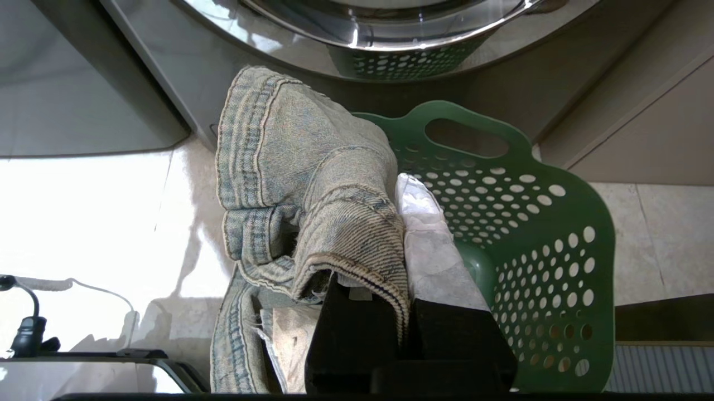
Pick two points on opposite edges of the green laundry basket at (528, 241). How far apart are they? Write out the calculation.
True size ≈ 32.2 cm
Endpoints: (445, 100), (608, 378)
Size in pixels = √((608 − 445)² + (378 − 100)²) = 322 px
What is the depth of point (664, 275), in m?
0.707
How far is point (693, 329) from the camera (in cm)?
32.0
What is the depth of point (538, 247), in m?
0.537
